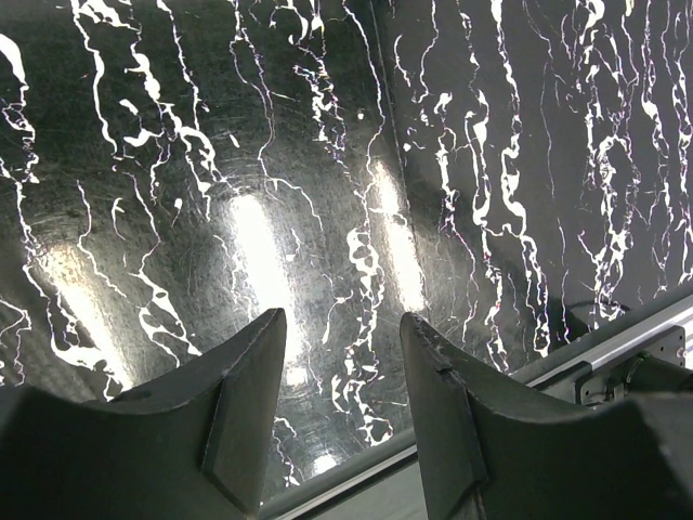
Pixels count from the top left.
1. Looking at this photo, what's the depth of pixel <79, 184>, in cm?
It's about 26.8 centimetres away.
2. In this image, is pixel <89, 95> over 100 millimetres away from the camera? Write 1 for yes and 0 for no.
1
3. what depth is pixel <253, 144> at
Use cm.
Approximately 30.7 centimetres.
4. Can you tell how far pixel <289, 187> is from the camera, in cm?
The depth is 32.3 centimetres.
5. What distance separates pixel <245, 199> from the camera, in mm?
Its depth is about 312 millimetres.
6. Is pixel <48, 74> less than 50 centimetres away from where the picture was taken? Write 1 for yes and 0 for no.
1
